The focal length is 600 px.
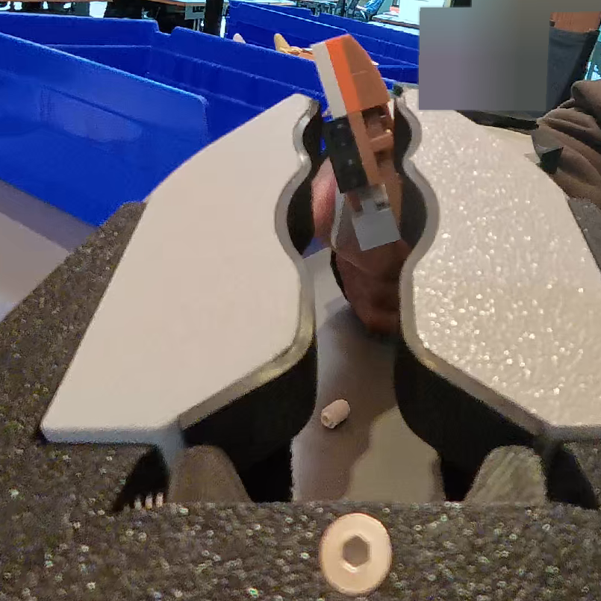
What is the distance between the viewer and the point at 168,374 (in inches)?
2.97

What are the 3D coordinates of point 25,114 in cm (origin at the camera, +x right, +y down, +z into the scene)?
(-17.2, -12.1, 37.8)

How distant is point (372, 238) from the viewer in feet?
0.45

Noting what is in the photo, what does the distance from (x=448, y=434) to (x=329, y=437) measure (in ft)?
0.58

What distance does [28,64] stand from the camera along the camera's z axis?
1.163 ft

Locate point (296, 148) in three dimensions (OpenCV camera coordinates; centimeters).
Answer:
(-0.1, -2.8, 10.5)

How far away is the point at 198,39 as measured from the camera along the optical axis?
52.8cm

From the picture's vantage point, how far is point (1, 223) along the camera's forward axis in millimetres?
370

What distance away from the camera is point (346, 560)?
0.198 feet

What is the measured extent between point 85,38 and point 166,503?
0.54 m

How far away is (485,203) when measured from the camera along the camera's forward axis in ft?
0.30

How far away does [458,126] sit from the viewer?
0.345ft

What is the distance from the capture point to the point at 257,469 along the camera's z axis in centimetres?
23.4

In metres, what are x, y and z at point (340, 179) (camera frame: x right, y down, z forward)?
(0.009, -0.028, 0.130)
